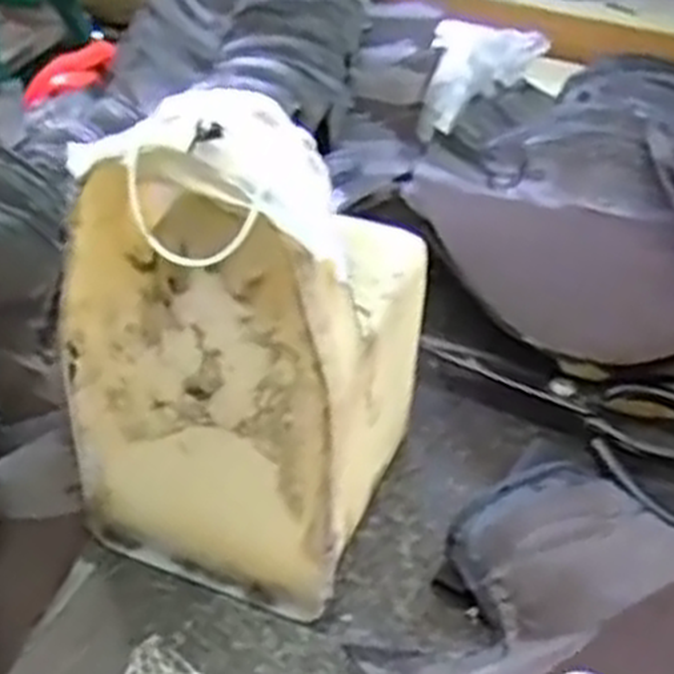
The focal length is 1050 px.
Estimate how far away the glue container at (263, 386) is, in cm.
42.3
